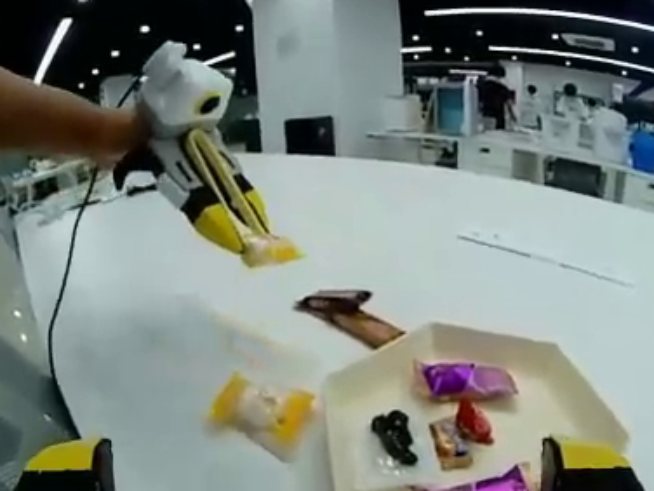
distance the cream hexagonal tray seen at (x=571, y=396) and the candy seen at (x=272, y=253) Answer: 273 mm
which is nearer, the spot at pixel (x=280, y=286) or the candy seen at (x=272, y=253) Answer: The candy seen at (x=272, y=253)
Which is closer to where the photo was taken from, the spot at pixel (x=456, y=321) or the cream hexagonal tray seen at (x=571, y=396)? Answer: The cream hexagonal tray seen at (x=571, y=396)
